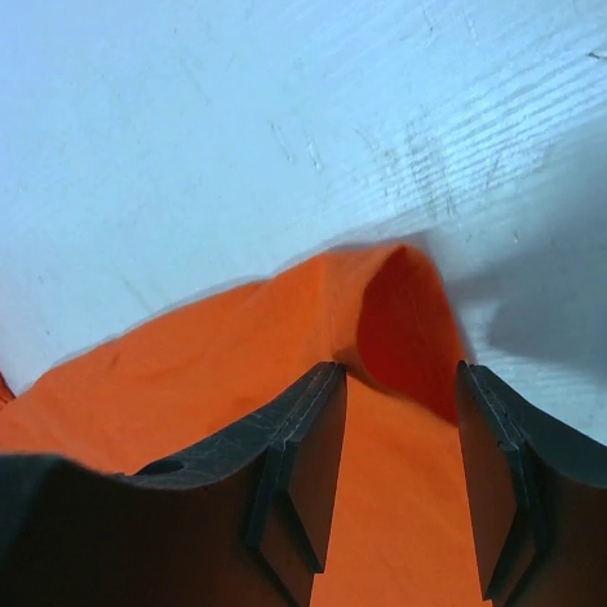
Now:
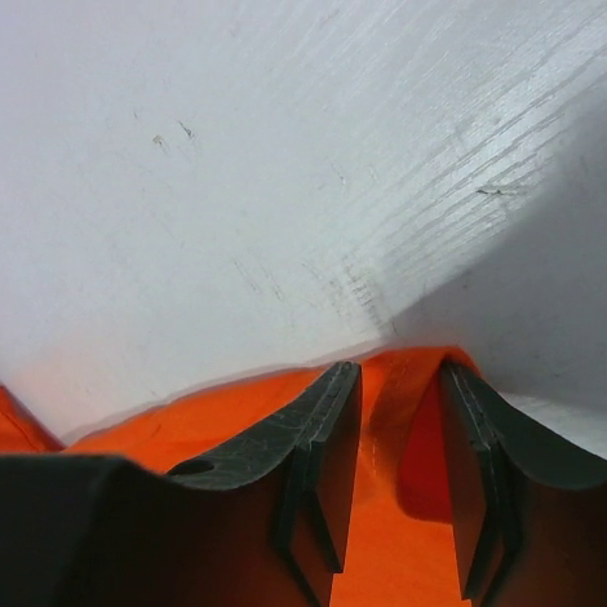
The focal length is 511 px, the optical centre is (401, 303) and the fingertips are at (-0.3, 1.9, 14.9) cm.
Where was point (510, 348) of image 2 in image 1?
[576, 236]
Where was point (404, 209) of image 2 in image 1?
[497, 71]
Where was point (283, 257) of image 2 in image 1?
[335, 121]
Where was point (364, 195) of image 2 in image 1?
[454, 51]
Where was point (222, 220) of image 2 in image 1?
[270, 72]
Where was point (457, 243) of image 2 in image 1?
[548, 114]
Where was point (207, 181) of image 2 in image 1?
[263, 23]
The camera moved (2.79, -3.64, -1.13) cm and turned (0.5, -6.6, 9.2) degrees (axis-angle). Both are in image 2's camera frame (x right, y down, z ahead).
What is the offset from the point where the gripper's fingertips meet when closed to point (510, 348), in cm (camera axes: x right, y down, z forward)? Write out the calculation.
In image 1: (576, 236)
Lens distortion: small
With the camera's turn undone = (576, 236) rotated by (-0.5, 6.6, -9.2) degrees = (631, 204)
Shift in y = 204 - 348 = -144 px
Pixels from centre = 204 - 303 = -99 px
Depth = (focal length · move down - pixels from centre · move ahead) / shift = (511 · (-3.64) - (-99) · (-1.13)) / (-144) = (-1860.04 - 111.87) / (-144) = -1971.91 / (-144) = 13.7 cm
Right of the camera = (x - centre x) · depth / focal length = (510 - 401) · 13.7 / 511 = 2.9 cm
Down from the camera = (y - centre y) · depth / focal length = (348 - 303) · 13.7 / 511 = 1.2 cm
Offset = (right, down, depth) - fingertips = (2.9, 1.2, 13.7) - (-0.3, 1.9, 14.9) = (3.2, -0.7, -1.2) cm
Between the fingers? maybe
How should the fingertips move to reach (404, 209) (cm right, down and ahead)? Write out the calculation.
In image 1: (497, 71)
Lens distortion: small
With the camera's turn undone = (497, 71) rotated by (-0.5, 6.6, -9.2) degrees = (519, 53)
Shift in y = 53 - 209 = -156 px
Pixels from centre = 53 - 303 = -250 px
Depth = (focal length · move down - pixels from centre · move ahead) / shift = (511 · (-3.64) - (-250) · (-1.13)) / (-156) = (-1860.04 - 282.5) / (-156) = -2142.54 / (-156) = 13.7 cm
Right of the camera = (x - centre x) · depth / focal length = (404 - 401) · 13.7 / 511 = 0.1 cm
Down from the camera = (y - centre y) · depth / focal length = (209 - 303) · 13.7 / 511 = -2.5 cm
Offset = (right, down, depth) - fingertips = (0.1, -2.5, 13.7) - (-0.3, 1.9, 14.9) = (0.4, -4.4, -1.2) cm
Between the fingers? no
